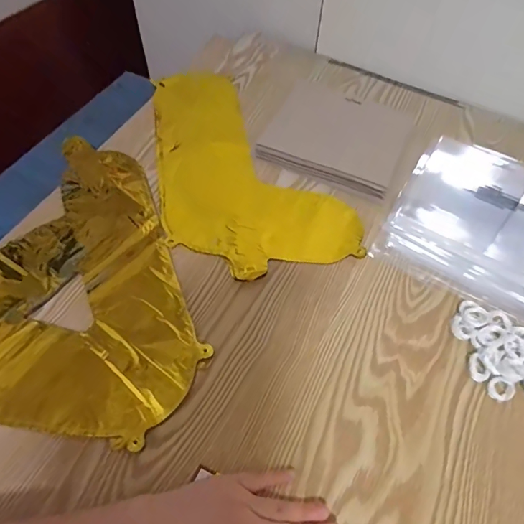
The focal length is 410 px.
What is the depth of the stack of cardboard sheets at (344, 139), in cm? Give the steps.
Endpoints: (275, 115), (399, 158)
Physical span ≈ 19.5 cm
Span in the image = √((399 − 275)² + (158 − 115)²) = 131 px
Depth = focal length × physical span ÷ span in the image = 410 × 19.5 ÷ 131 = 61.0 cm
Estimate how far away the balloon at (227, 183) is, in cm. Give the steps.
Endpoints: (157, 82), (330, 264)
Physical span ≈ 36.2 cm
Span in the image = √((330 − 157)² + (264 − 82)²) = 251 px
Depth = focal length × physical span ÷ span in the image = 410 × 36.2 ÷ 251 = 59.1 cm
